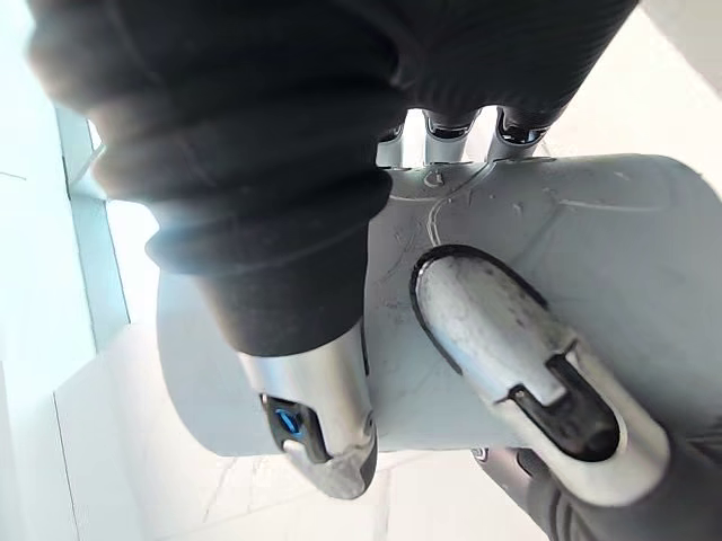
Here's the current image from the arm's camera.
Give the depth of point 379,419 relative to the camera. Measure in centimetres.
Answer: 8.7 cm.
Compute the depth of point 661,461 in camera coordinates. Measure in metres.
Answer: 0.058 m.
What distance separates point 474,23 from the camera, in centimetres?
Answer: 5.7 cm.
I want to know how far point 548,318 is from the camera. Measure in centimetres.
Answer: 7.3 cm.
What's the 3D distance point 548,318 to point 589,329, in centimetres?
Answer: 1.9 cm.
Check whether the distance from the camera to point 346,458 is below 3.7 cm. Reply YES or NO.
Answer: NO.
